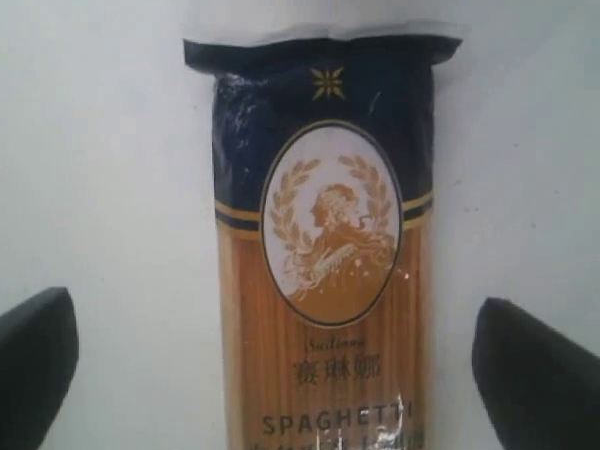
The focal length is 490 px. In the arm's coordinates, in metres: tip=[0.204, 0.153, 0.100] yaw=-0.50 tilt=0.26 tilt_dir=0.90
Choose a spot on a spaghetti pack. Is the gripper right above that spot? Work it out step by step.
Spaghetti pack: pixel (319, 241)
Where the gripper would land: (266, 276)
Offset right in the image ≈ 0.019 m
Offset up in the image ≈ 0.014 m
Image right, in the arm's axes = (cos(yaw), sin(yaw)) = (cos(-0.50), sin(-0.50)) = (0.878, -0.479)
Image up, in the arm's axes = (-sin(yaw), cos(yaw)) = (0.479, 0.878)
Move = offset right · image right + offset up · image up = 0.019 · (0.878, -0.479) + 0.014 · (0.479, 0.878) = (0.023, 0.003) m
Goal = tip + move = (0.204, 0.153) + (0.023, 0.003) = (0.227, 0.156) m
Length of the move = √(0.023² + 0.003²) = 0.023 m
Lined up (within 0.02 m)? 0.023 ≥ 0.02, so no
